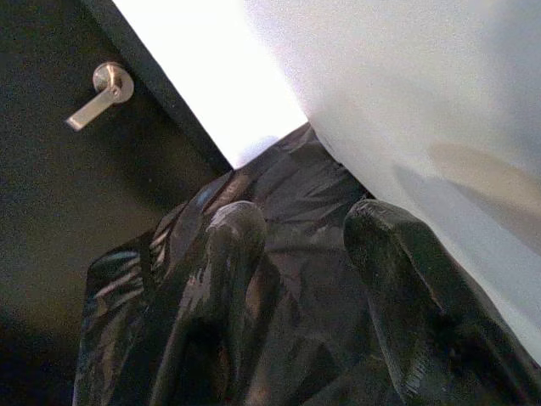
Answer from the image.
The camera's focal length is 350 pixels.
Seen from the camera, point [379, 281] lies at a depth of 8.0 cm.
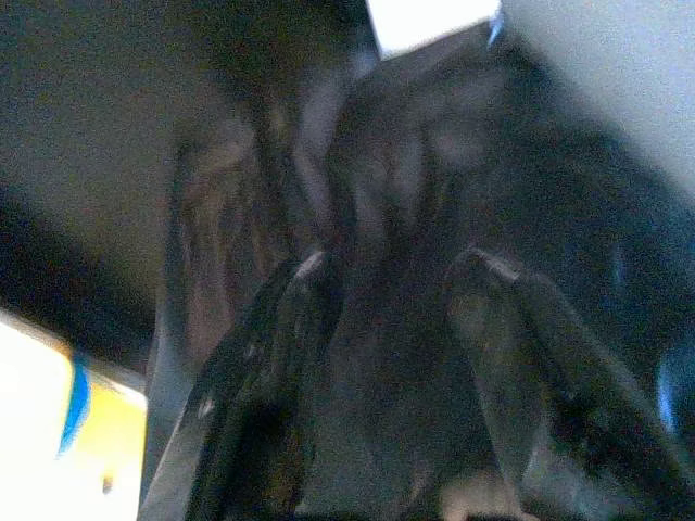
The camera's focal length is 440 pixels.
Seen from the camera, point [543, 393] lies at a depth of 6.5 cm.
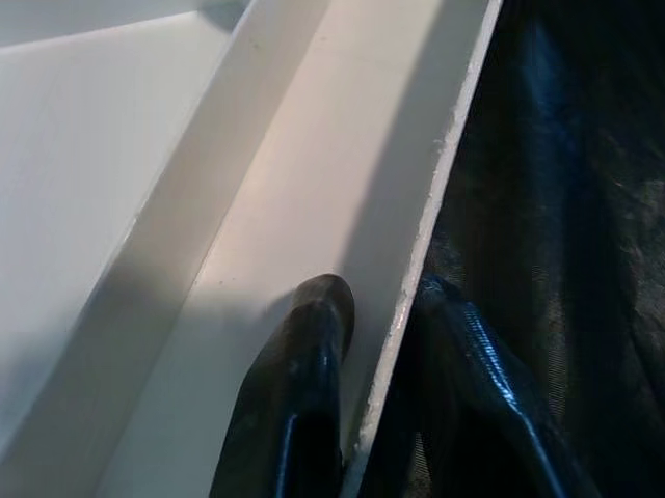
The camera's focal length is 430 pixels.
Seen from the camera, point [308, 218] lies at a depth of 12.8 cm.
